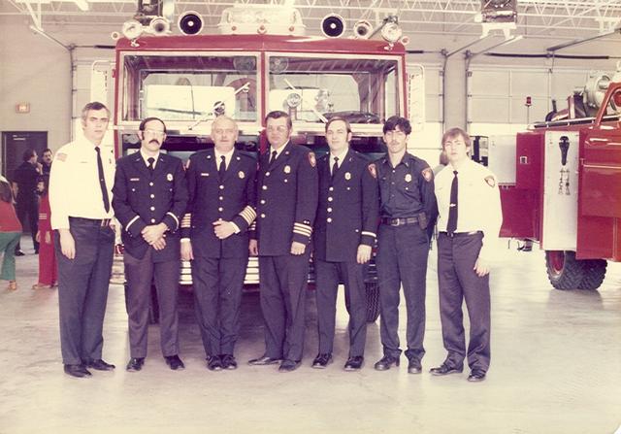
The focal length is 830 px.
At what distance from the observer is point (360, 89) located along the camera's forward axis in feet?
23.9

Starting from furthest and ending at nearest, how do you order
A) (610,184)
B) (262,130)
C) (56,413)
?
(610,184) > (262,130) > (56,413)

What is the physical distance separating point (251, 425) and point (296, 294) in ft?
4.72

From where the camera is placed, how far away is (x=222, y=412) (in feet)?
15.8

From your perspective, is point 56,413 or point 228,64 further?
point 228,64

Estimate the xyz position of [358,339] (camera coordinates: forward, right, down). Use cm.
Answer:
(593, 34, 87)

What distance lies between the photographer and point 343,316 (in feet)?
27.5

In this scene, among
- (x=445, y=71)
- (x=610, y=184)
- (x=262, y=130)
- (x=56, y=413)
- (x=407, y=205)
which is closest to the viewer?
(x=56, y=413)

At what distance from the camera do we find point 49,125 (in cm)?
2181

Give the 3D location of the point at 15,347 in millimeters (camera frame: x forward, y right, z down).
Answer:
(6746, -2402, 1057)

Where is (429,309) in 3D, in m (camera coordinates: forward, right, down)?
(8.94, 1.28, 0.99)

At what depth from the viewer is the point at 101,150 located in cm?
569

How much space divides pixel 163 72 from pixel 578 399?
13.8 feet

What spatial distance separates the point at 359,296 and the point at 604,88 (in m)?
6.21

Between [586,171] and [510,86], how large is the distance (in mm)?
15377

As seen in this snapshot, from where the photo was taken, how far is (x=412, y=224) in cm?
571

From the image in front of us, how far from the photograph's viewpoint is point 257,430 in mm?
4477

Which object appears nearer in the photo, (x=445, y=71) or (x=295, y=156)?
(x=295, y=156)

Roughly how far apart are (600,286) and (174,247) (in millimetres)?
6720

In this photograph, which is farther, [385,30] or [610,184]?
[610,184]

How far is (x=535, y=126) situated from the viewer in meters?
11.2

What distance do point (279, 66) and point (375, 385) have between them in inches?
112

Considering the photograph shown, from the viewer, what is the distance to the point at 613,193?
27.5ft
